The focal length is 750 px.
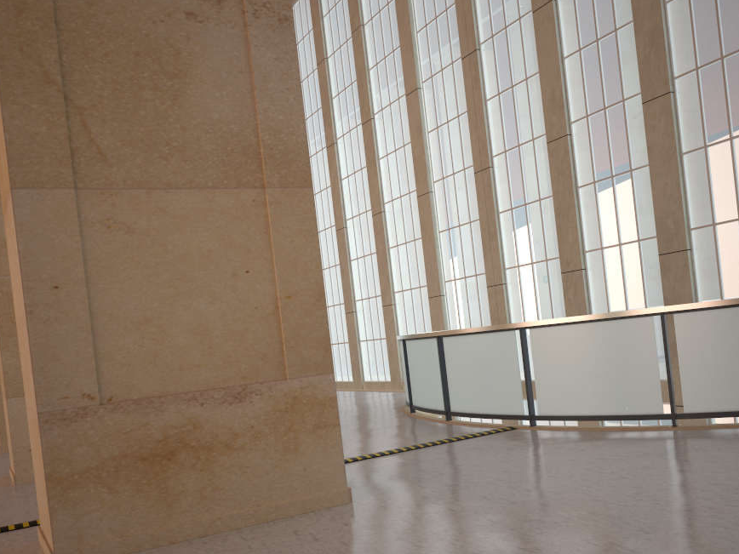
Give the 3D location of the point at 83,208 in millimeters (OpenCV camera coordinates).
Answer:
(-2729, -644, 7346)

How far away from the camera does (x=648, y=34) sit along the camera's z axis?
17.4m

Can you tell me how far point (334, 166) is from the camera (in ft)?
105

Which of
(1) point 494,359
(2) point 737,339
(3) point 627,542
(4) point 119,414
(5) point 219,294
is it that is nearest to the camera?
(3) point 627,542

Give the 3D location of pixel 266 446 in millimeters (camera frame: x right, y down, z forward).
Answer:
(-1091, 1782, 7835)

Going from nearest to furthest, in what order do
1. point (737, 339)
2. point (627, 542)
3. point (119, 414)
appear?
point (627, 542)
point (119, 414)
point (737, 339)

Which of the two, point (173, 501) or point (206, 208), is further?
point (206, 208)

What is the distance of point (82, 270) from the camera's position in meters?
7.23

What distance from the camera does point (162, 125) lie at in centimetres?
781

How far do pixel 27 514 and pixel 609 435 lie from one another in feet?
26.5

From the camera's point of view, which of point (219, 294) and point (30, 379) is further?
point (219, 294)

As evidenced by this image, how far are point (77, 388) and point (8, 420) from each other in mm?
6624

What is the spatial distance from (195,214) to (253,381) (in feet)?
5.98

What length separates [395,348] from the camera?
28.3 metres

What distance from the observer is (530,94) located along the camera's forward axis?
834 inches

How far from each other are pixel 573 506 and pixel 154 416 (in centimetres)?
413

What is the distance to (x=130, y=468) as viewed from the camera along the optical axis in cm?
719

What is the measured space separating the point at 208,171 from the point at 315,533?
3832mm

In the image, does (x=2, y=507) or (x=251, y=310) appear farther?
(x=2, y=507)

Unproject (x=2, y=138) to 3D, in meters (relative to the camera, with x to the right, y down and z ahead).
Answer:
(-3.46, -1.30, 7.32)

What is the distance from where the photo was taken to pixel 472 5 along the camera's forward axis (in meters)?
23.1

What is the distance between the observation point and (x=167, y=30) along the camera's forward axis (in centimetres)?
797

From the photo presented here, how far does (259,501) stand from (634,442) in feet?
16.9
